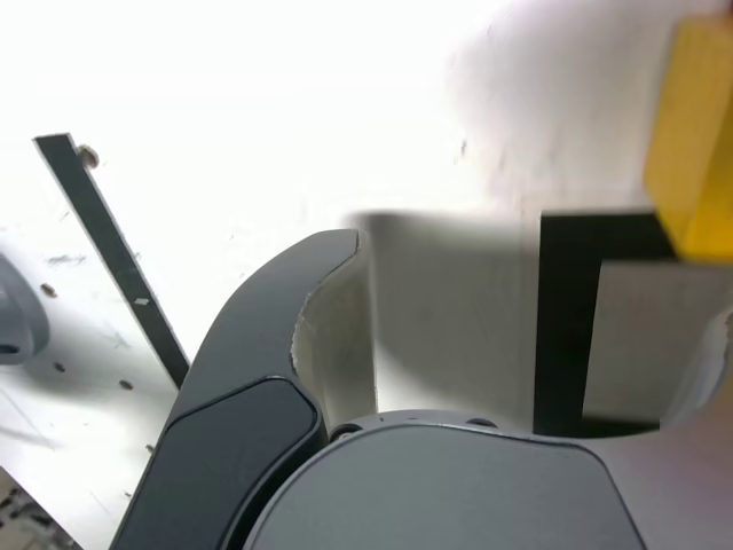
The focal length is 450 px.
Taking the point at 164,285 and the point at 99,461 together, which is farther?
the point at 99,461

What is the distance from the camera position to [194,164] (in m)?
0.163

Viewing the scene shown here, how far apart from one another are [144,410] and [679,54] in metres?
0.306

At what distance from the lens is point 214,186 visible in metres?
0.166

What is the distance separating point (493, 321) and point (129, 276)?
16.5cm

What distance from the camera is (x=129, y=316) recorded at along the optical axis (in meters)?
0.227

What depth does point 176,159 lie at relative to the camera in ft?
0.539

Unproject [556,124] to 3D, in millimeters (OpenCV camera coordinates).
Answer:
(53, -41, 121)

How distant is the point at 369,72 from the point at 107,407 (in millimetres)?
276

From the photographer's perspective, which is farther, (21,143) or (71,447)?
(71,447)

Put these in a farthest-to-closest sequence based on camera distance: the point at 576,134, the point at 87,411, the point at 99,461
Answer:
the point at 99,461 → the point at 87,411 → the point at 576,134

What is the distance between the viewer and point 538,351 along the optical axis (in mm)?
165

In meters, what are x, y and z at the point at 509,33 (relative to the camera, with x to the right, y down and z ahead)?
(0.037, -0.061, 0.113)

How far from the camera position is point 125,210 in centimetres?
18.6

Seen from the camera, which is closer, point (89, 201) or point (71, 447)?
point (89, 201)

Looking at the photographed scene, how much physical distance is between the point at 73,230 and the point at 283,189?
11.4 centimetres

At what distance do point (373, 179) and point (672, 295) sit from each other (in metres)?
0.101

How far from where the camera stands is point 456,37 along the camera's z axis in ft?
0.382

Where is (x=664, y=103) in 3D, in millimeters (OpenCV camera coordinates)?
(74, -42, 108)

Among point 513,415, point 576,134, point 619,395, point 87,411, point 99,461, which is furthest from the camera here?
point 99,461

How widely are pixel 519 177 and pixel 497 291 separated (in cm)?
4.2

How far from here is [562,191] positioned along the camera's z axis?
0.131 metres

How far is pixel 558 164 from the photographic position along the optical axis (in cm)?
12.7
